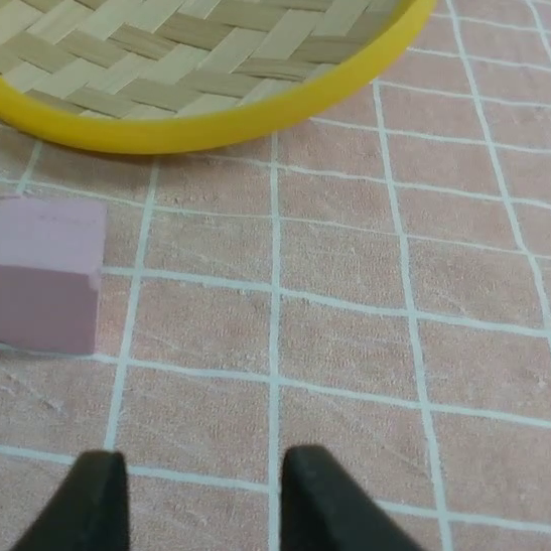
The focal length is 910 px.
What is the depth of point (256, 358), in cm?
29.5
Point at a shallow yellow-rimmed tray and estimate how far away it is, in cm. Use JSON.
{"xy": [158, 25], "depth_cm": 42.0}
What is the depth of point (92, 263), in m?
0.268
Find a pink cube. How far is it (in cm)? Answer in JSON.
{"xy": [50, 230], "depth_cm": 27.7}
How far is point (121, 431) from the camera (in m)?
0.268
